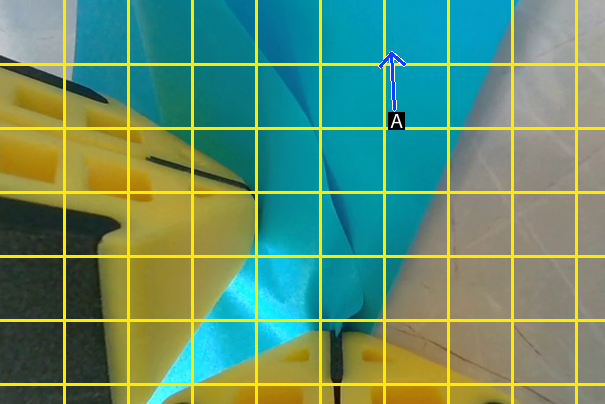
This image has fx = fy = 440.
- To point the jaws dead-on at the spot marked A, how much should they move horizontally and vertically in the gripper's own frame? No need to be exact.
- Slide 1 centimeter right and 6 centimeters up.
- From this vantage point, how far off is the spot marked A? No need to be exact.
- Estimated at 7 centimeters.
